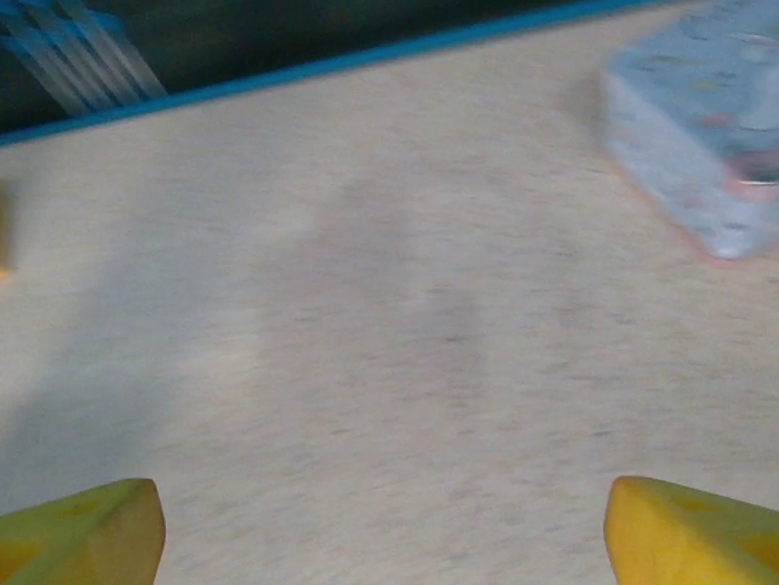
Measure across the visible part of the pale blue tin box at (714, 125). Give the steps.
True span ≈ 14.9 cm
Edge pixels: (714, 3), (714, 255)
Span in the image = 255 - 3 = 252 px
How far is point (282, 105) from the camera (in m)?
0.526
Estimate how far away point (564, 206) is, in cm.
38.0
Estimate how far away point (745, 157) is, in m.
0.269
